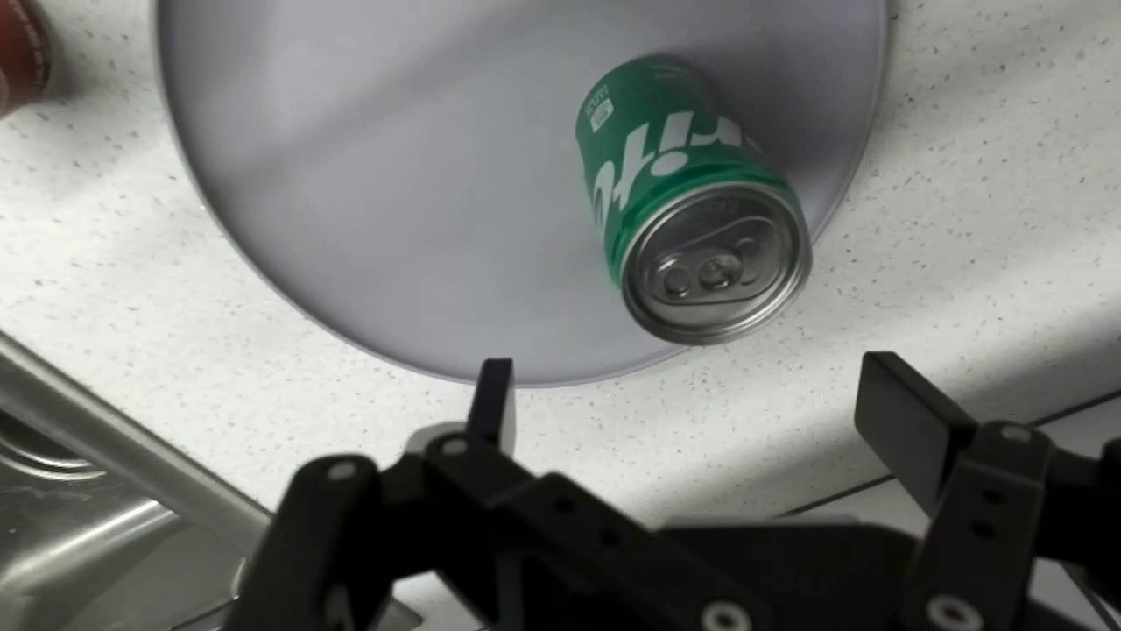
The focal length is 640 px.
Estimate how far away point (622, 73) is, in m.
0.233
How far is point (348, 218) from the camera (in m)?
0.275
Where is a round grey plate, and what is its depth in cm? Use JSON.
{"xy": [375, 115], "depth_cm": 24.9}
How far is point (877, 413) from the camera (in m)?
0.148
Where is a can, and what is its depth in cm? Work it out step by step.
Position in the image: (694, 207)
Edges: (603, 245), (762, 154)
Size in the image = sqrt((762 - 603)^2 + (245 - 154)^2) = 183 px
True size: about 5.0 cm
Distance from the camera = focal length * true size / size in the image = 640 * 5.0 / 183 = 17.5 cm
